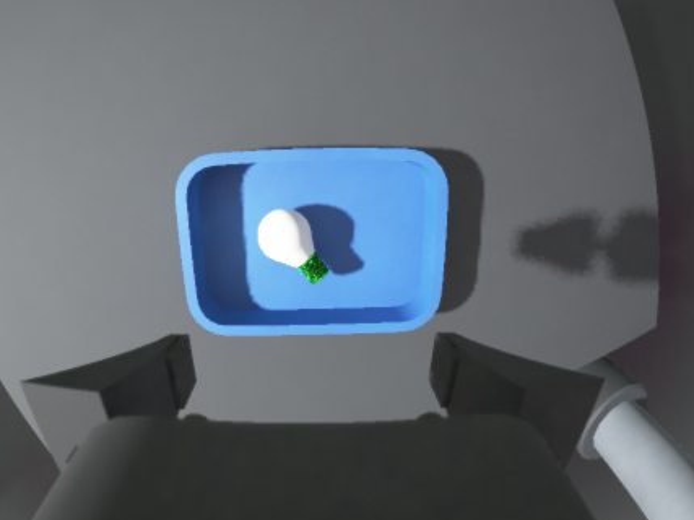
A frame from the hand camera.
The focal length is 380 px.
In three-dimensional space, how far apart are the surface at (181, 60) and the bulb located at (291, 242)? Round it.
0.13 m
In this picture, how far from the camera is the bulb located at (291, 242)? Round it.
0.19 m
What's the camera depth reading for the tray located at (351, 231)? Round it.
0.22 m
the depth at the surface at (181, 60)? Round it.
0.19 m
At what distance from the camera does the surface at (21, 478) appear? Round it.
1.15 m
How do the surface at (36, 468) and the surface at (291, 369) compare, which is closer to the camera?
the surface at (291, 369)
